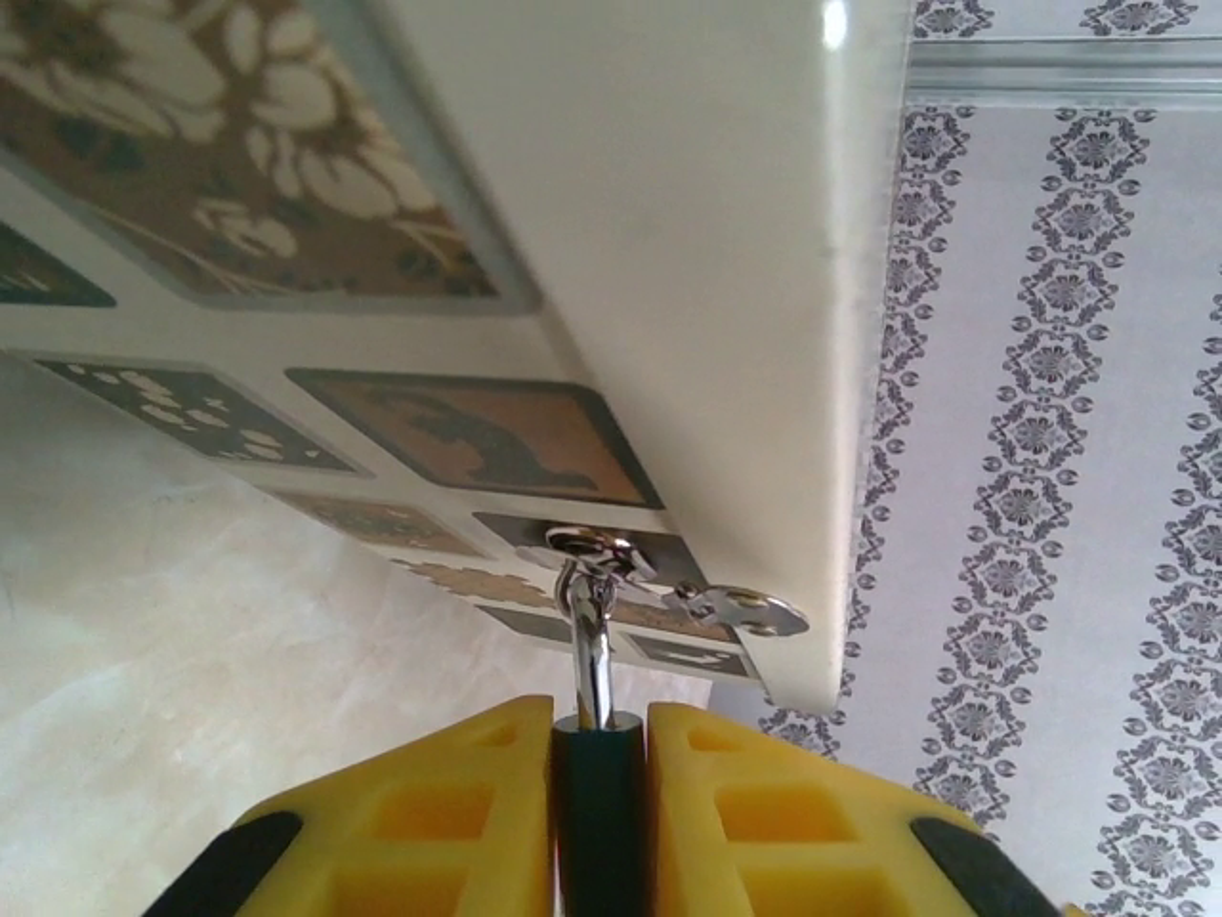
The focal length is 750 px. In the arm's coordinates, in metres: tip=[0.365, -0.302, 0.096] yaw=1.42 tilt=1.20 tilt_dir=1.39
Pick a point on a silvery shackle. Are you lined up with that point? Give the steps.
Silvery shackle: pixel (589, 640)
Spot straight below the gripper: (152, 593)
Gap right in the image ≈ 0.004 m
Gap up in the image ≈ 0.011 m (measured parallel to the ground, though from here the point appears below the landing spot)
Image right, in the arm's axes = (cos(yaw), sin(yaw)) = (cos(1.42), sin(1.42)) = (0.150, 0.989)
Image up, in the arm's axes = (-sin(yaw), cos(yaw)) = (-0.989, 0.150)
Move = gap right × image right + gap up × image up = 0.004 × (0.150, 0.989) + 0.011 × (-0.989, 0.150) = (-0.010, 0.006) m
Target = tip + move = (0.365, -0.302) + (-0.010, 0.006) = (0.355, -0.296) m
Length of the move = √((-0.010)² + 0.006²) = 0.012 m
Lined up (within 0.02 m)? 0.012 < 0.02, so yes
